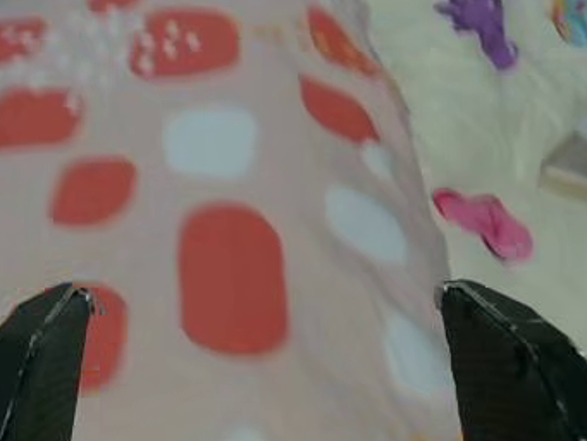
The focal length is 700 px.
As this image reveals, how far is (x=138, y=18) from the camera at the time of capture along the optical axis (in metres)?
0.423

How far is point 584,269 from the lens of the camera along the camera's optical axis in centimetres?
46.3

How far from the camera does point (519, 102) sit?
0.642 m

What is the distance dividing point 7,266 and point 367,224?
0.160m

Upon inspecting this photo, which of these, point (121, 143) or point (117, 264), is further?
point (121, 143)

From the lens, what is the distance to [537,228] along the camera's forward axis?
490 mm

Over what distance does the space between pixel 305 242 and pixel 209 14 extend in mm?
193

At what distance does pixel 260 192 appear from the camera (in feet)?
1.024

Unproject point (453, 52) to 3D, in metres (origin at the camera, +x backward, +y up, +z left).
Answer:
(-0.641, 0.149, -0.140)

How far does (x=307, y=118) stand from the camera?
1.194 feet

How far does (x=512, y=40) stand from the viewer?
715 millimetres

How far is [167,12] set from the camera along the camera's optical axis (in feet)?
1.407

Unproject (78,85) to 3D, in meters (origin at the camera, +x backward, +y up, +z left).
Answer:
(-0.364, 0.072, 0.115)

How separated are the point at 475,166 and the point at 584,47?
280 mm

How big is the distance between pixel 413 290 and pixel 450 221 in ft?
0.500

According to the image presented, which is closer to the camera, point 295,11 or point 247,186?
point 247,186

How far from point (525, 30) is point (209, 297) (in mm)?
589

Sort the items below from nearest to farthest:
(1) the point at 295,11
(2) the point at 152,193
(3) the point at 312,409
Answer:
(3) the point at 312,409 → (2) the point at 152,193 → (1) the point at 295,11

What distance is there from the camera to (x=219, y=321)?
0.263 meters

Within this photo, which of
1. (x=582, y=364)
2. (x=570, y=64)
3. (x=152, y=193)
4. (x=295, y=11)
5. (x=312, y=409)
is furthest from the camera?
(x=570, y=64)

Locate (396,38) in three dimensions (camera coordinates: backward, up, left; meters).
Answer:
(-0.658, 0.166, -0.093)

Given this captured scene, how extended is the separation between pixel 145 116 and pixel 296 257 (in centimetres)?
10.9

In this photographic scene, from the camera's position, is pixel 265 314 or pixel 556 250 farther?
pixel 556 250
